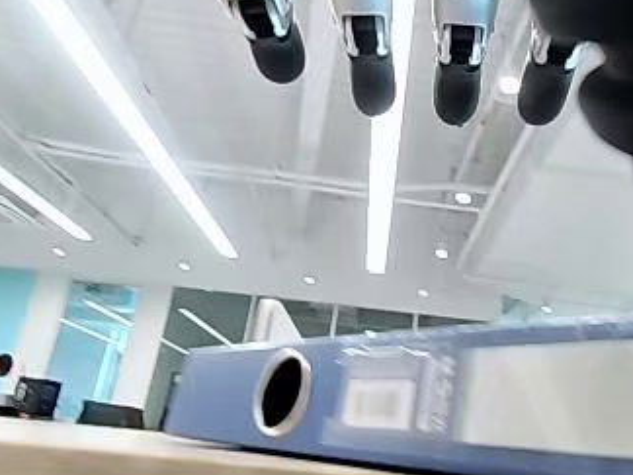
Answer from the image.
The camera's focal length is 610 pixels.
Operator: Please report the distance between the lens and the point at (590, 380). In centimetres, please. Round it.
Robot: 11
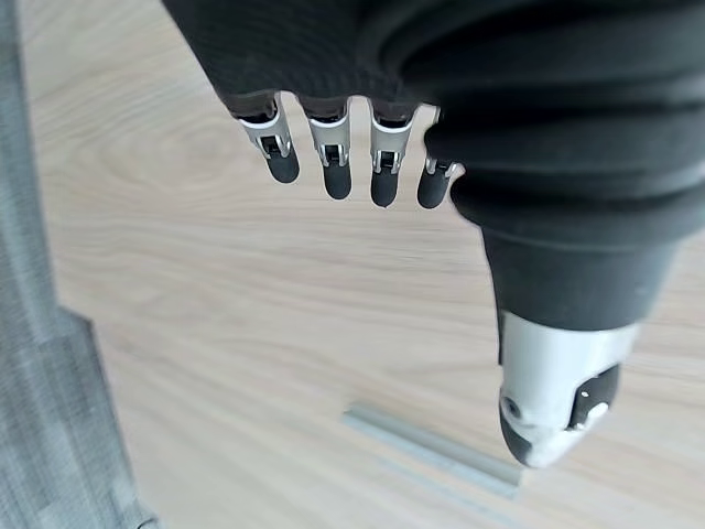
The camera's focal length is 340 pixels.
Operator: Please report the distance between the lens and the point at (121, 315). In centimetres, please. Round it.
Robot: 54
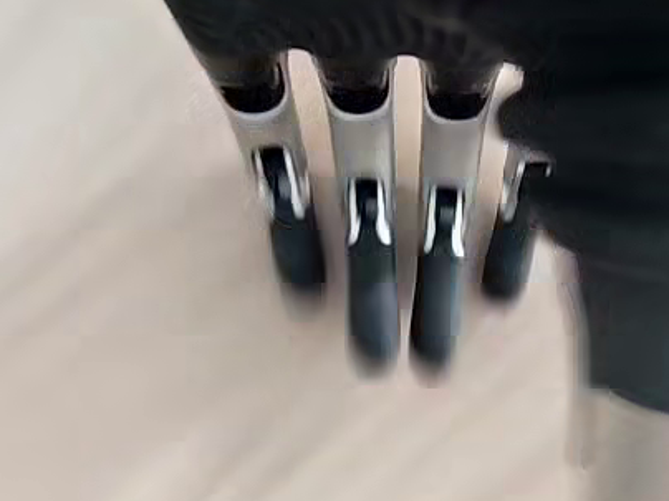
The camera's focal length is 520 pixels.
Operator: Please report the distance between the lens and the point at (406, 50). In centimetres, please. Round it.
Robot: 7
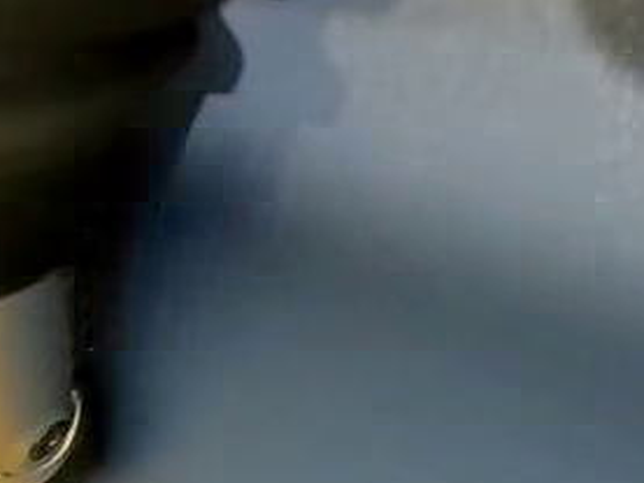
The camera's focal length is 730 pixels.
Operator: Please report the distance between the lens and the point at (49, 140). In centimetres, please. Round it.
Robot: 8
